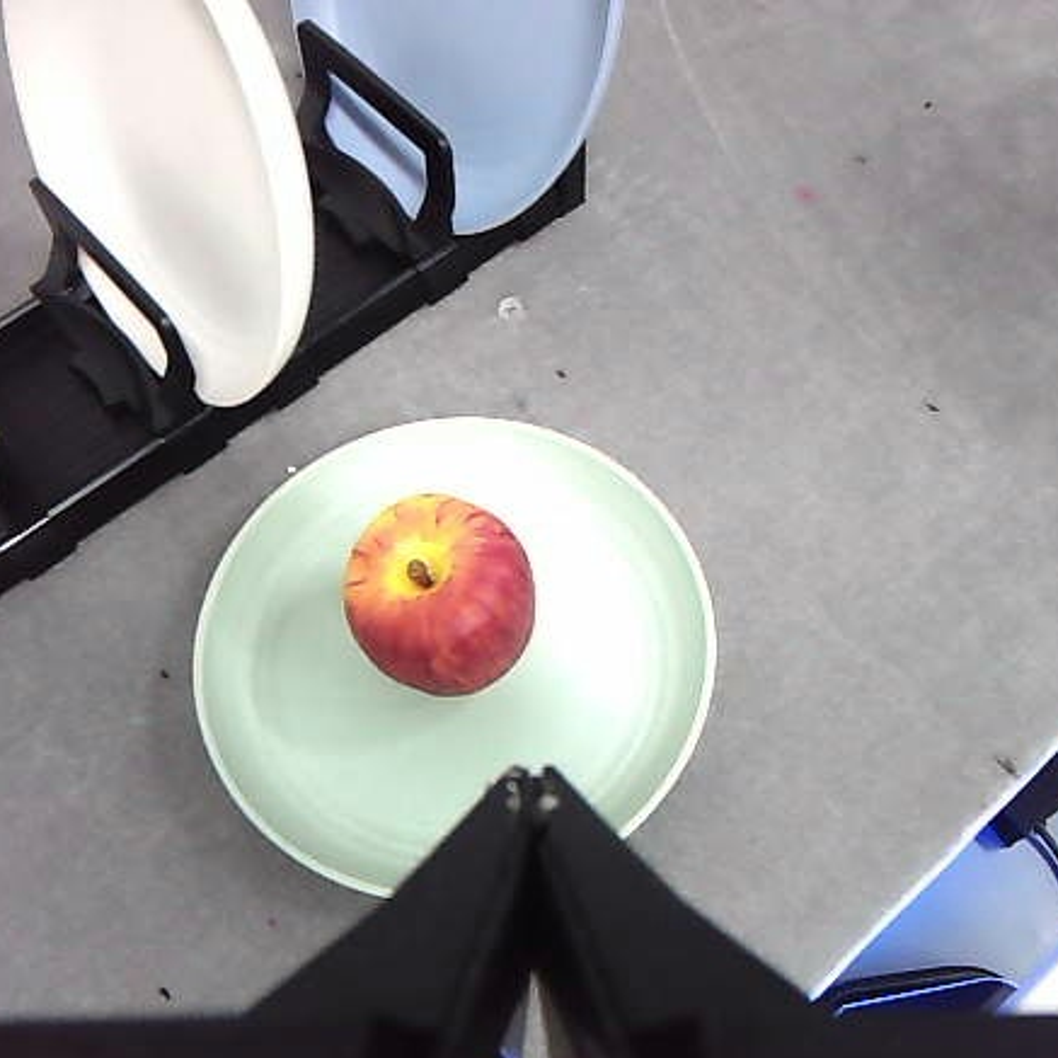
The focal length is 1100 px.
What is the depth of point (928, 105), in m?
0.571
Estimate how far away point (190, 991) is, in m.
0.394
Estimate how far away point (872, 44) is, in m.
0.592
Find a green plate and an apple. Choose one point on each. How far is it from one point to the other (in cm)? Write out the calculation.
Green plate: pixel (354, 768), depth ≈ 42.2 cm
Apple: pixel (441, 582), depth ≈ 38.7 cm
Offset across the image ≈ 8.0 cm
Depth offset = 42.2 − 38.7 = 3.5 cm
Total distance = √(offset across the image² + depth offset²) = √(8.0² + 3.5²) = 8.7 cm
